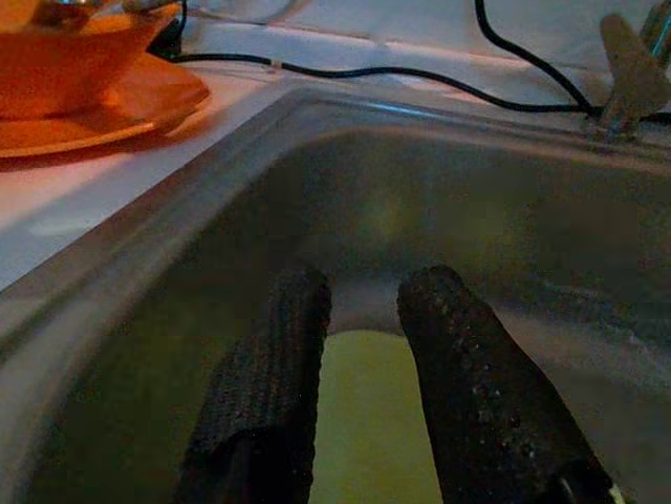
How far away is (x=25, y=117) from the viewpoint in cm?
23.7

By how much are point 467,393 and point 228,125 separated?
26.1 cm

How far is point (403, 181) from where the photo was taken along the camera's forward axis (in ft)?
1.059

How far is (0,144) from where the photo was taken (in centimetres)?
21.2

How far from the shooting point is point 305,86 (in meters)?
0.367

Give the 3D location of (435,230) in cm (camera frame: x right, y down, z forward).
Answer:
(8.4, -1.4, 34.1)

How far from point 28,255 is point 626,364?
1.369ft

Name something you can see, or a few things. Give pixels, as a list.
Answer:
- green plate [368,398]

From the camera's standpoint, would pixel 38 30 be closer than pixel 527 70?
Yes

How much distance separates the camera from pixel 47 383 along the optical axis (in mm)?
113

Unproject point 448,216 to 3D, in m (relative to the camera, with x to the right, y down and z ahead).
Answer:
(0.093, -0.025, 0.337)

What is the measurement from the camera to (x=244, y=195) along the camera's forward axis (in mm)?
221

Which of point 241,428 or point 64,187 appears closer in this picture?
point 241,428

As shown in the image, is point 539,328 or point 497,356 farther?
point 539,328

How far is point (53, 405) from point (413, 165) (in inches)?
10.65

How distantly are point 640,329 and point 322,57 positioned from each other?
1.211ft

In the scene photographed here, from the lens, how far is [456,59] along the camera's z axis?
0.365m

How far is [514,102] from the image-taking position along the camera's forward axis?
36.1 centimetres
